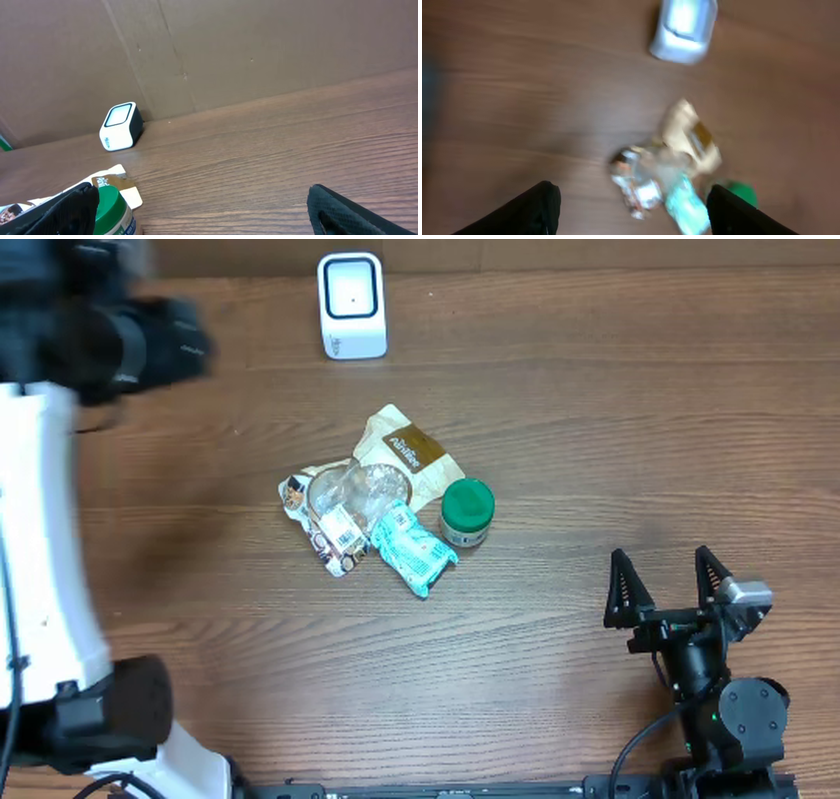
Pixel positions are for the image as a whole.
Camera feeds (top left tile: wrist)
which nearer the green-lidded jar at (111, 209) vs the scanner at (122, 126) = green-lidded jar
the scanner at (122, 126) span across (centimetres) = 12
